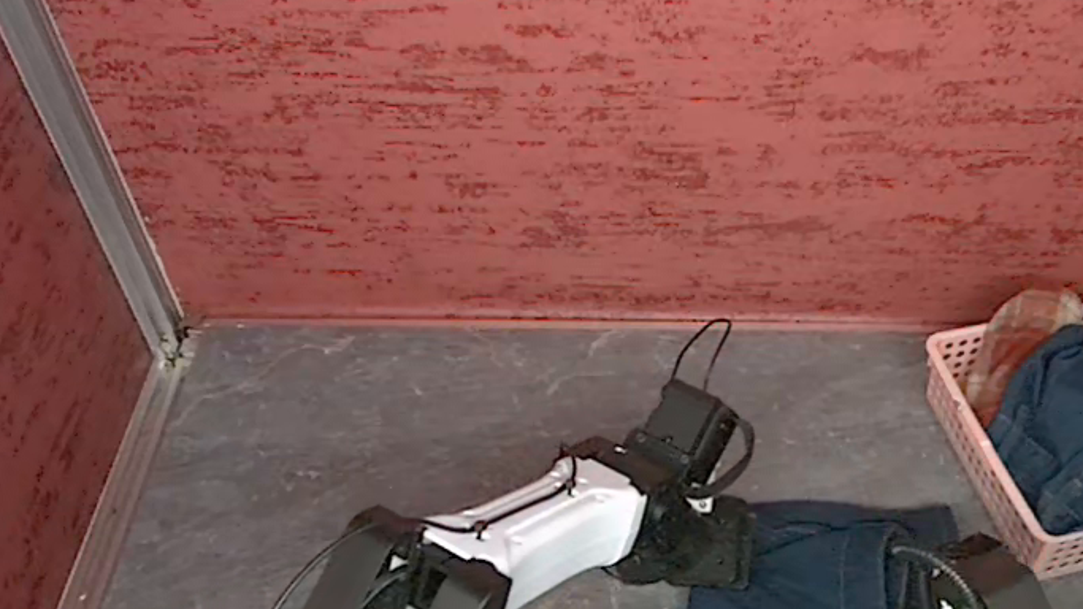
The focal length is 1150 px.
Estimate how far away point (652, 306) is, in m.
1.256
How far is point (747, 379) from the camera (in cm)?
120.1
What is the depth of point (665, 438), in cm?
84.3
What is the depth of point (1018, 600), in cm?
70.4
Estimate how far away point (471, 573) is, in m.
0.583
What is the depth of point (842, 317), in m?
1.272
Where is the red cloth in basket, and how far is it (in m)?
(1029, 313), 1.110 m
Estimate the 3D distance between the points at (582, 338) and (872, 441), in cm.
32.7
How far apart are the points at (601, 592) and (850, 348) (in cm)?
40.1
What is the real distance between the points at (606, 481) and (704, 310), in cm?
55.5
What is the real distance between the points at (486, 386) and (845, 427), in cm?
37.4
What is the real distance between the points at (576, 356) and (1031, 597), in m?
0.631
